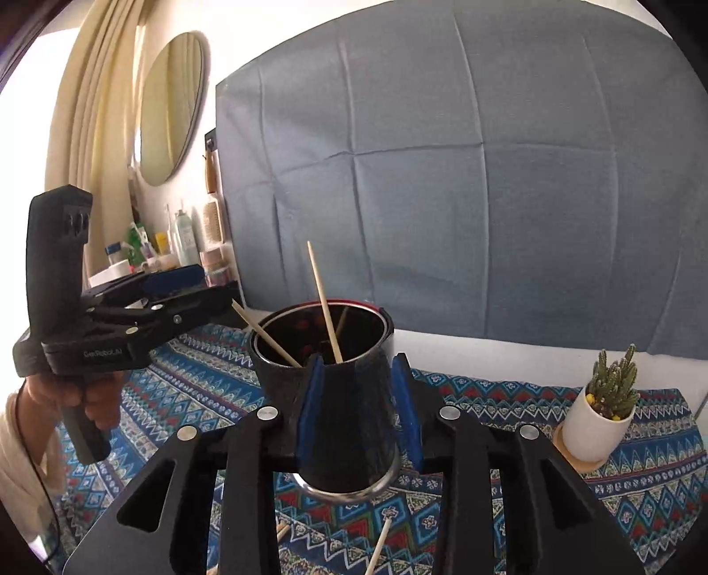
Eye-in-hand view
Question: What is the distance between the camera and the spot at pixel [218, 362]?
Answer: 17.5 in

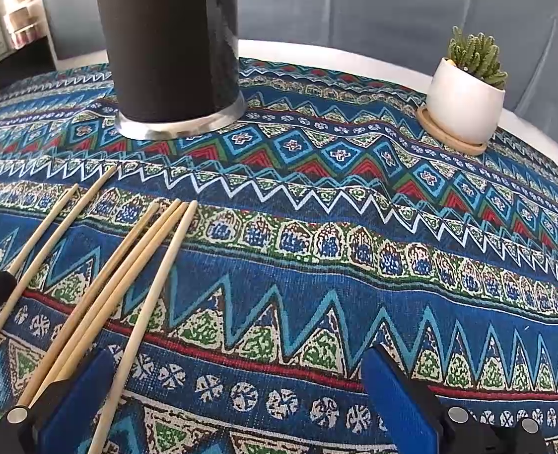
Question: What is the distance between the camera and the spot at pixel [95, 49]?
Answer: 18.4 in

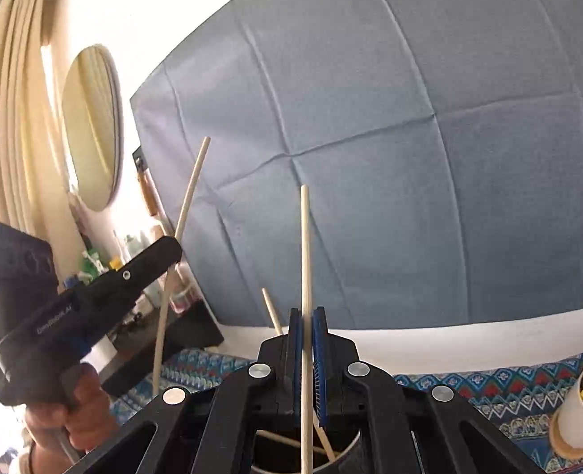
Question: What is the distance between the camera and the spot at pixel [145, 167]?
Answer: 23.0 in

